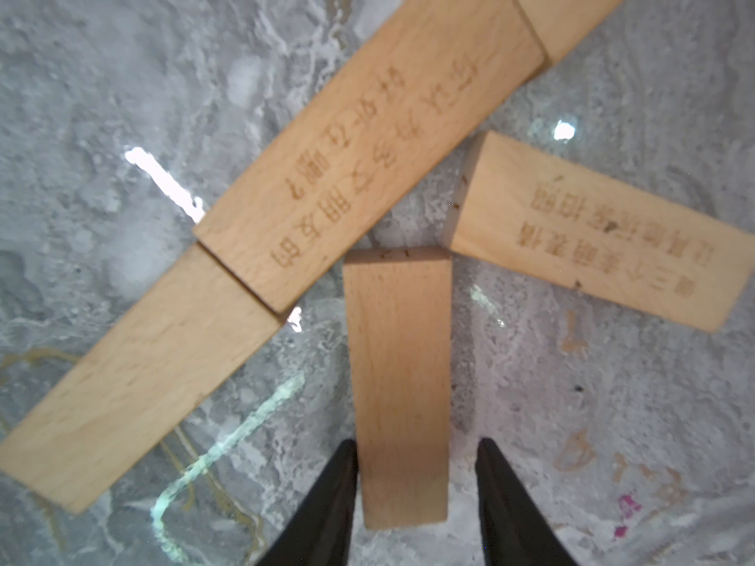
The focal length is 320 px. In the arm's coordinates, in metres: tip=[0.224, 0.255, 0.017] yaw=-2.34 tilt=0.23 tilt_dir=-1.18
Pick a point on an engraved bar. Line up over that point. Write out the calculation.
Engraved bar: at (608, 230)
Where the gripper would land: (415, 458)
Offset right in the picture: about 0.043 m
Offset up in the picture: about 0.065 m
Picture right, in the arm's axes = (cos(yaw), sin(yaw)) = (cos(-2.34), sin(-2.34)) = (-0.696, -0.718)
Picture up, in the arm's axes = (-sin(yaw), cos(yaw)) = (0.718, -0.696)
Move = offset right * picture right + offset up * picture up = 0.043 * (-0.696, -0.718) + 0.065 * (0.718, -0.696) = (0.017, -0.076) m
New position = tip + move = (0.224, 0.255) + (0.017, -0.076) = (0.241, 0.179) m
Length of the move = sqrt(0.017^2 + (-0.076)^2) = 0.078 m
Lined up before moving (within 0.02 m)? 0.078 >= 0.02, so no
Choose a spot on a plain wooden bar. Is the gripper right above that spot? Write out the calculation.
Plain wooden bar: at (401, 373)
Where the gripper would land: (415, 458)
Offset right in the picture: about -0.004 m
Offset up in the picture: about 0.032 m
Picture right, in the arm's axes = (cos(yaw), sin(yaw)) = (cos(-2.34), sin(-2.34)) = (-0.696, -0.718)
Picture up, in the arm's axes = (-sin(yaw), cos(yaw)) = (0.718, -0.696)
Move = offset right * picture right + offset up * picture up = -0.004 * (-0.696, -0.718) + 0.032 * (0.718, -0.696) = (0.026, -0.019) m
New position = tip + move = (0.224, 0.255) + (0.026, -0.019) = (0.250, 0.236) m
Length of the move = sqrt(0.026^2 + (-0.019)^2) = 0.032 m
Lined up (within 0.02 m)? 0.032 >= 0.02, so no
